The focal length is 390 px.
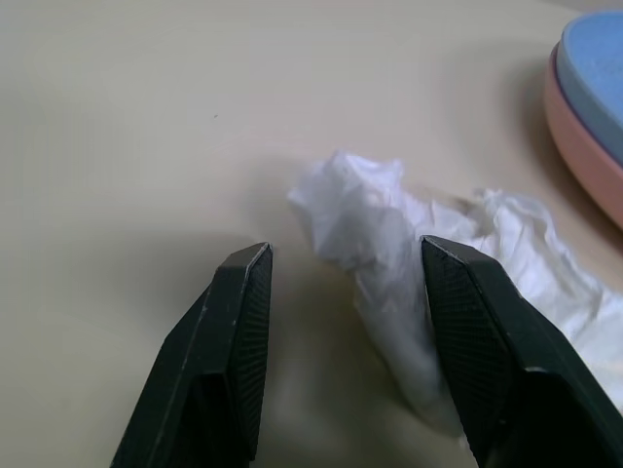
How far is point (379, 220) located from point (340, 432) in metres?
0.050

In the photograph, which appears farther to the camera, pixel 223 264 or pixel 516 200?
pixel 516 200

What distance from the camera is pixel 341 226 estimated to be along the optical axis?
10.0 centimetres

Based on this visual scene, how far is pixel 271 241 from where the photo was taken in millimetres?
111

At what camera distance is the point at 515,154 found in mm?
180

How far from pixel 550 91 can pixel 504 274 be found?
0.141 meters

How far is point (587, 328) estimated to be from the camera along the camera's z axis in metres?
0.098

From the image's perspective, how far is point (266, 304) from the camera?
0.094 meters

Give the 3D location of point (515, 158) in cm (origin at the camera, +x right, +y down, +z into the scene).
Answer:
(9.5, -3.4, 17.8)

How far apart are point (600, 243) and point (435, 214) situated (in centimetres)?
7.4

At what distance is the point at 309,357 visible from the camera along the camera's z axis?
0.313 feet

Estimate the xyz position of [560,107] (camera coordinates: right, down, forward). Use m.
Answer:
(0.105, -0.052, 0.162)

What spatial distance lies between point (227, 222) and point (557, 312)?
0.094 meters

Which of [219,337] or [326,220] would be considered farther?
[326,220]

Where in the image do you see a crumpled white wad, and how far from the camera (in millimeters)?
(389, 245), 93 millimeters

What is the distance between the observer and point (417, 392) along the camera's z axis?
0.290 feet

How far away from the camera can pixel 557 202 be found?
0.158m

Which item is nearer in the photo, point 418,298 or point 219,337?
point 219,337
